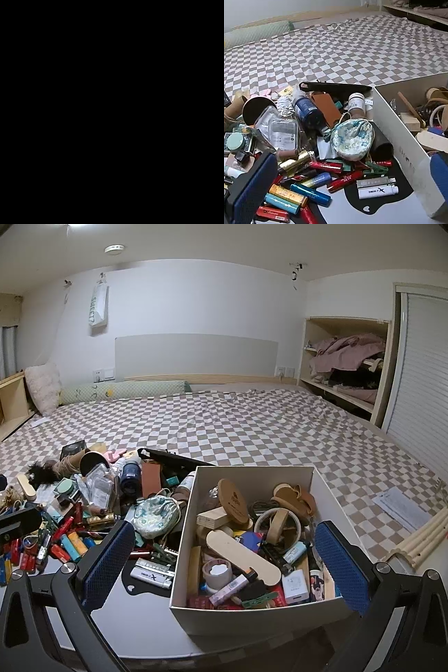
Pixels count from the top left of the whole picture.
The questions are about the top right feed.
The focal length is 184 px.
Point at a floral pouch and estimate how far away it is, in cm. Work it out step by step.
Location: (352, 139)
Endpoints: (336, 153), (371, 123)
Apparent size = √((371 - 336)² + (153 - 123)²) = 46 px
Actual size ≈ 9.9 cm
Distance = focal length × actual size / apparent size = 184 × 9.9 / 46 = 39.6 cm
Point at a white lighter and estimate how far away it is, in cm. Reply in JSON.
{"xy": [377, 191], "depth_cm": 32.3}
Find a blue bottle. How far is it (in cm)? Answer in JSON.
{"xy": [307, 112], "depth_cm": 40.4}
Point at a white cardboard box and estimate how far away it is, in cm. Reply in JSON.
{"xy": [402, 159], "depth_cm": 35.9}
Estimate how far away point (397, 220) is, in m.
0.28
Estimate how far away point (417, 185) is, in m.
0.31
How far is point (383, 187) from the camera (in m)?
0.33
